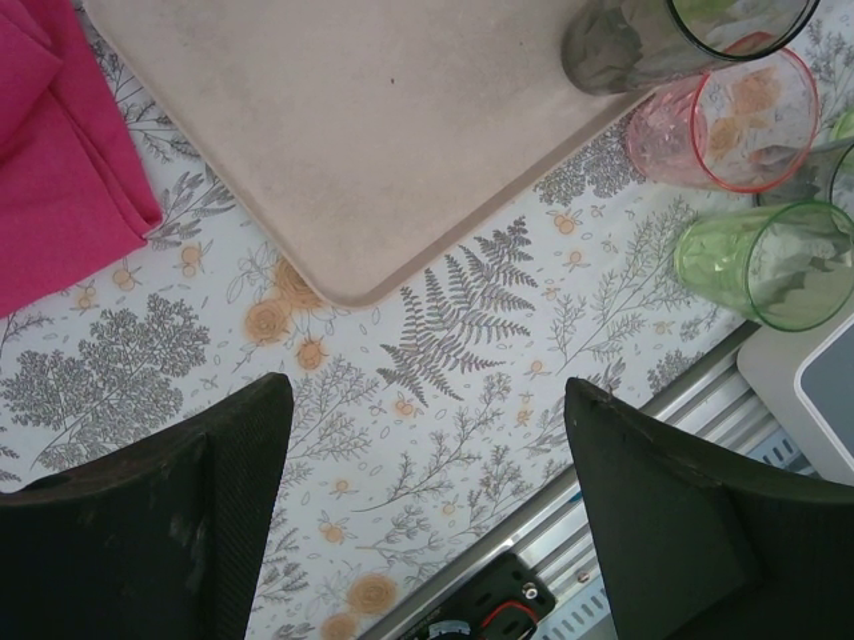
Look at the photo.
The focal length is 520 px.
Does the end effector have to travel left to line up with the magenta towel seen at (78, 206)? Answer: Yep
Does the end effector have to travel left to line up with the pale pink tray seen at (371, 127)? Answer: Yep
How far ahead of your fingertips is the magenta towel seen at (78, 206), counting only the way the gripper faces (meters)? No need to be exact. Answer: Approximately 0.17 m
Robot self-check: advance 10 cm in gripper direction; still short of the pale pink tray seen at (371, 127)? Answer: Yep
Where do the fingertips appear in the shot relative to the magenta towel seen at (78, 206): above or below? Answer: Below
